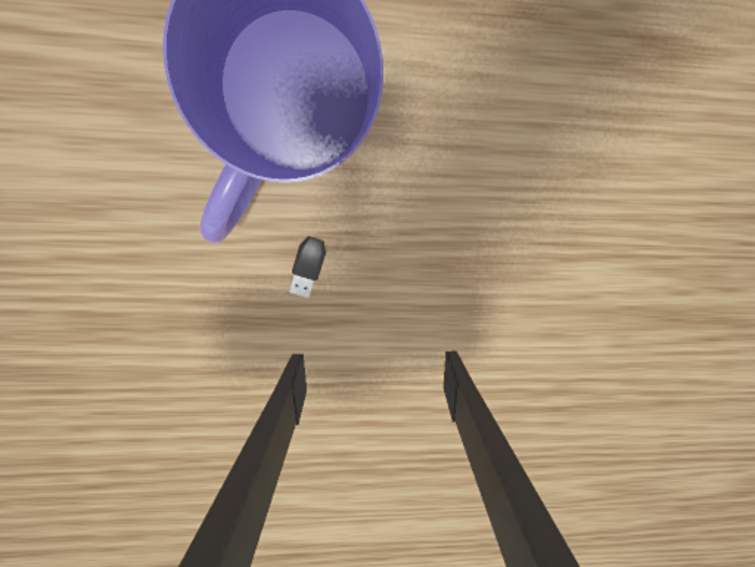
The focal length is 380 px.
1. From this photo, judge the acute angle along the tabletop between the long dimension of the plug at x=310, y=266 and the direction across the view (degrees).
71
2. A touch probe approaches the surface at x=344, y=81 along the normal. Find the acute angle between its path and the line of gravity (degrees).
0
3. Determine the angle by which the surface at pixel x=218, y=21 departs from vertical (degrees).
0
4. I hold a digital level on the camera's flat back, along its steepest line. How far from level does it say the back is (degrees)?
20
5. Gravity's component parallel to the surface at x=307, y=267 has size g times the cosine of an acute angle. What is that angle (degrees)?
89
